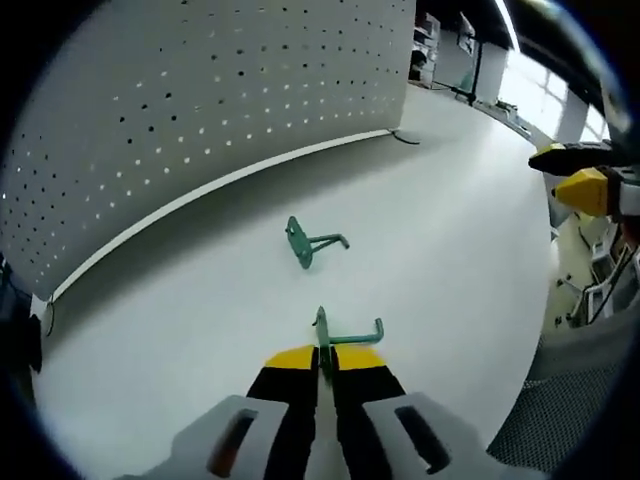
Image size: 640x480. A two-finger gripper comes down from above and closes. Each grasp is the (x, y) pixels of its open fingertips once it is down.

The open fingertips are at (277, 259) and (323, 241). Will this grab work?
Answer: Yes

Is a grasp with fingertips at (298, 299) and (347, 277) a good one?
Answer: No

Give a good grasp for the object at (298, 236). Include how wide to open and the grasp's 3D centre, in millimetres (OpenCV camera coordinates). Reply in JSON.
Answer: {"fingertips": [[279, 254], [316, 239]], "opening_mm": 33, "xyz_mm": [-18, 0, 167]}

